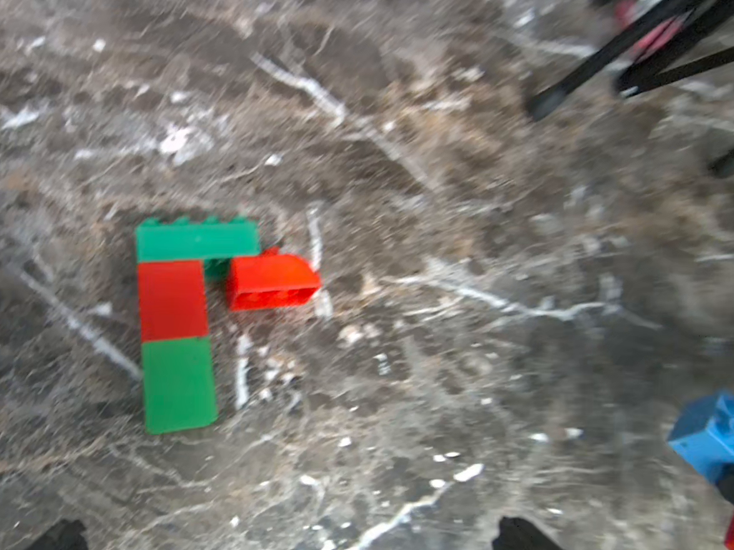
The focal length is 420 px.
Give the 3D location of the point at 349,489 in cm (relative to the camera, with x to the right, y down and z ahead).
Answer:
(-1.1, 11.1, 22.8)

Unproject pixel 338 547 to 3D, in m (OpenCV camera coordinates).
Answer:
(-0.017, 0.134, 0.215)

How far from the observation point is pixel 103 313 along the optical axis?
203 millimetres

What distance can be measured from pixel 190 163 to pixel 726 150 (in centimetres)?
52.7

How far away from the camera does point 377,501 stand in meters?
0.23

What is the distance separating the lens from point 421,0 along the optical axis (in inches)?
16.09

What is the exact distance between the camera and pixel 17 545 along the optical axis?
0.15 meters

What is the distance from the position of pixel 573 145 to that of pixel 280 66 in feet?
0.86

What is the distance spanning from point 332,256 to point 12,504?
21.0 centimetres

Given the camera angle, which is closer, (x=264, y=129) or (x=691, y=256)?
(x=264, y=129)

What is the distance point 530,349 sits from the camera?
0.32 meters

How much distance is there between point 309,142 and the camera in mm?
301

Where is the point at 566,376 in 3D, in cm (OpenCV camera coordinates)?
(13.2, 6.7, 32.0)

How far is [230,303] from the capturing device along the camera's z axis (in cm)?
23.4

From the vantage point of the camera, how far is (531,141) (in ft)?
1.30

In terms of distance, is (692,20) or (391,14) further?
(692,20)

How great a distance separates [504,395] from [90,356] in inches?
9.91

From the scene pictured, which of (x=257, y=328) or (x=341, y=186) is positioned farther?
(x=341, y=186)

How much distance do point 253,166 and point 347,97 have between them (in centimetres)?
10.0

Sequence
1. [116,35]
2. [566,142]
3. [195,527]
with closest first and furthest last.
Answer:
[195,527] → [116,35] → [566,142]

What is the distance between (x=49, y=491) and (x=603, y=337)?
36.7cm

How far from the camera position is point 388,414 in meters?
0.25

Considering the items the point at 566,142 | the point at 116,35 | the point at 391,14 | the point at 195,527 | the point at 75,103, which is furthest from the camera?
the point at 566,142
